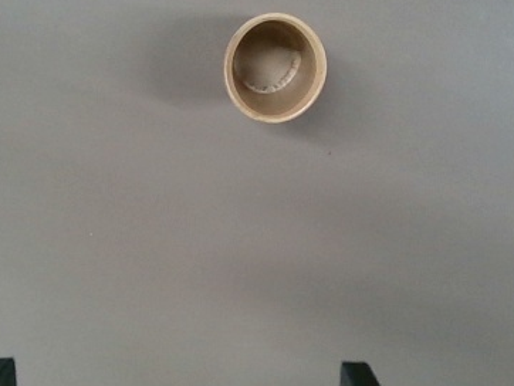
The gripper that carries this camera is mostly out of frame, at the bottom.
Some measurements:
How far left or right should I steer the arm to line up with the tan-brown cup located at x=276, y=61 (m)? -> right 0.07 metres
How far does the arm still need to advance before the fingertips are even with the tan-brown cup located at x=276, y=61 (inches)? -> about 15 inches
